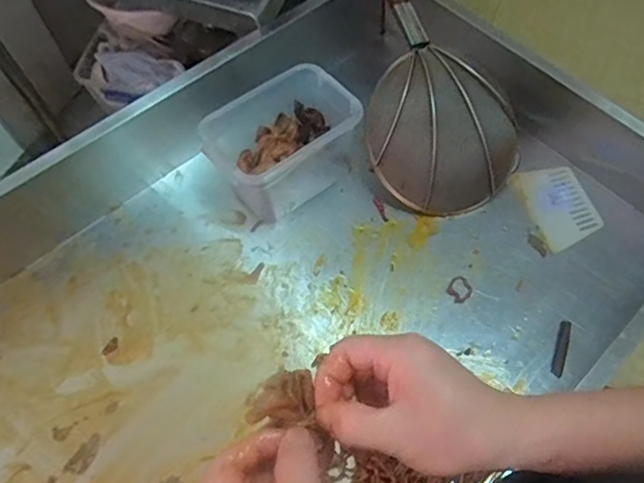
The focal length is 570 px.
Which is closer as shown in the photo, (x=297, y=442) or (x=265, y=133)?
(x=297, y=442)

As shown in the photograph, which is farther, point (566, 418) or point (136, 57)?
point (136, 57)

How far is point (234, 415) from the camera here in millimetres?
828

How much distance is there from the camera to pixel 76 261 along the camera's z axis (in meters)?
0.95

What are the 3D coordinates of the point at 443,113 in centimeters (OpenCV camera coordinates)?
(19.2, -19.9, 87.9)

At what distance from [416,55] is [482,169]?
212mm

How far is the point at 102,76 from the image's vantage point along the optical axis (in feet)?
4.88

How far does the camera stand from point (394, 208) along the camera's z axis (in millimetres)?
974

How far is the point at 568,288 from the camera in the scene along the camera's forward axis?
0.86 meters

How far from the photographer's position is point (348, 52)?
112.8 cm

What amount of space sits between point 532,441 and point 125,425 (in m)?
0.67

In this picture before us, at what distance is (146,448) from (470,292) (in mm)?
520

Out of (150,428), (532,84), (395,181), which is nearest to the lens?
(150,428)

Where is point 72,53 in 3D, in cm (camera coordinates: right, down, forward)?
(-64.6, -49.6, 166.1)

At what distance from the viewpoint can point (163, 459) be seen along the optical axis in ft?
2.64

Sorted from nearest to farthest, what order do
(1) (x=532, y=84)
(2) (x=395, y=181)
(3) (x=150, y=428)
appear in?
(3) (x=150, y=428) < (2) (x=395, y=181) < (1) (x=532, y=84)

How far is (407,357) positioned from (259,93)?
720mm

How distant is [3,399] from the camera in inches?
33.21

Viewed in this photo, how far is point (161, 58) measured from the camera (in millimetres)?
1487

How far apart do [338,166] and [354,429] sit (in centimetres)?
71.4

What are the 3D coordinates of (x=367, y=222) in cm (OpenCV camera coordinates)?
(8.1, -3.2, 96.7)

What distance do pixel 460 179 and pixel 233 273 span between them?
1.294 feet

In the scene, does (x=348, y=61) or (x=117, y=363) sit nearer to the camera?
(x=117, y=363)
